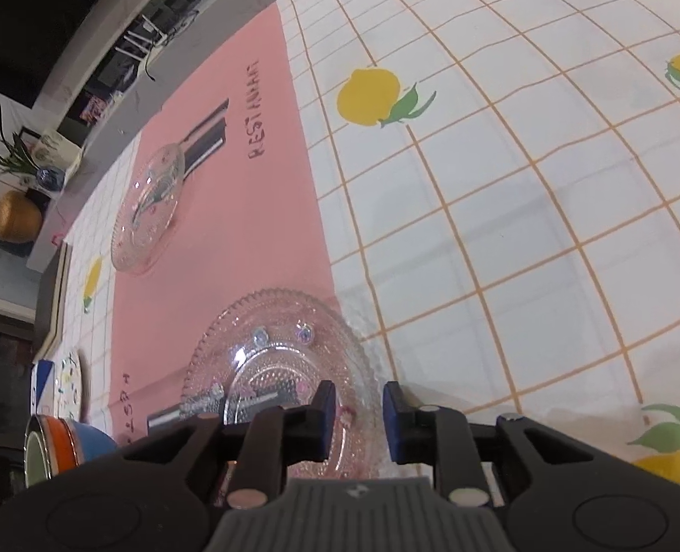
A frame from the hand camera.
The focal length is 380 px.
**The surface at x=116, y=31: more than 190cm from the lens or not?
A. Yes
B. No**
B. No

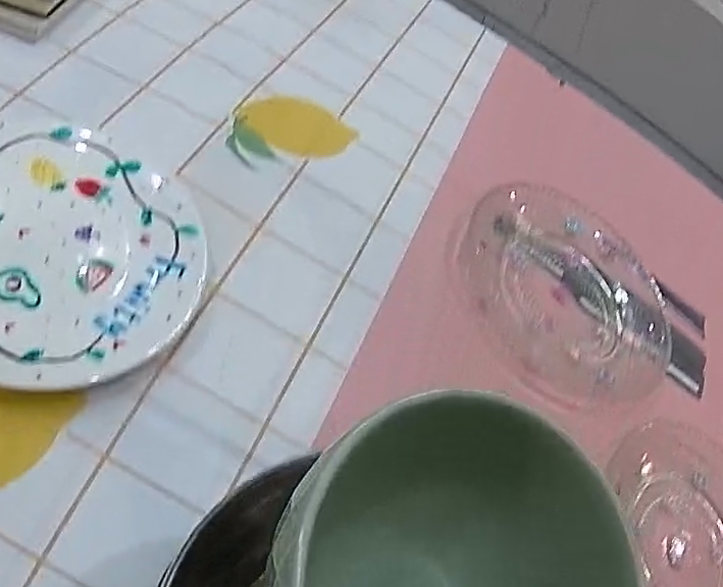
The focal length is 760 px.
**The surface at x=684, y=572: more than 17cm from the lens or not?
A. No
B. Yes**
B. Yes

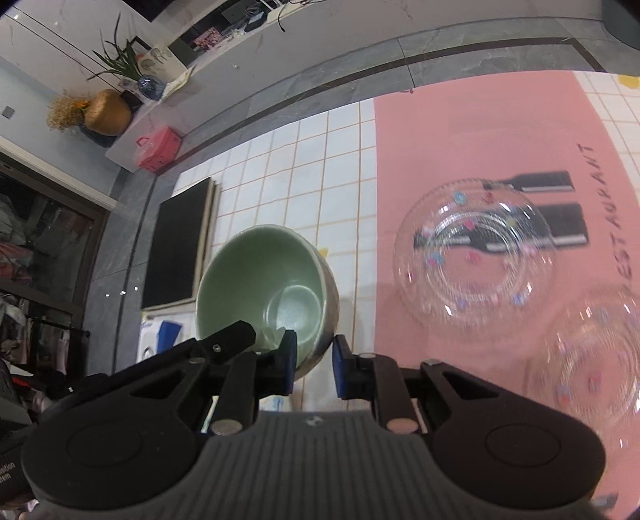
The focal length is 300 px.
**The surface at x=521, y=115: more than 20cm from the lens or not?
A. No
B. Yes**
B. Yes

